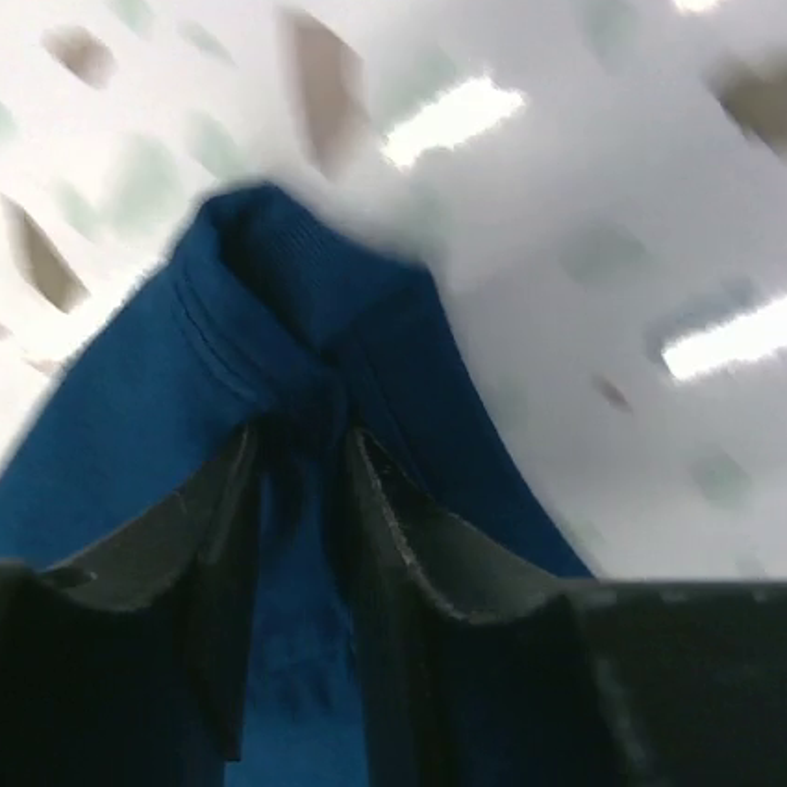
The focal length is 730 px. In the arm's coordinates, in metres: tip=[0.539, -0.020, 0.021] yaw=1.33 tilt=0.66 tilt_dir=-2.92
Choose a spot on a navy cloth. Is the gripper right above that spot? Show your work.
Navy cloth: pixel (273, 319)
Spot straight below the gripper: (298, 441)
Error right in the image ≈ -0.004 m
Error up in the image ≈ 0.026 m
Image right, in the arm's axes = (cos(yaw), sin(yaw)) = (cos(1.33), sin(1.33)) = (0.238, 0.971)
Image up, in the arm's axes = (-sin(yaw), cos(yaw)) = (-0.971, 0.238)
Move = error right × image right + error up × image up = -0.004 × (0.238, 0.971) + 0.026 × (-0.971, 0.238) = (-0.026, 0.002) m
New position = tip + move = (0.539, -0.020) + (-0.026, 0.002) = (0.513, -0.018) m
Length of the move = √((-0.026)² + 0.002²) = 0.026 m
Lined up (within 0.02 m)? 0.026 ≥ 0.02, so no
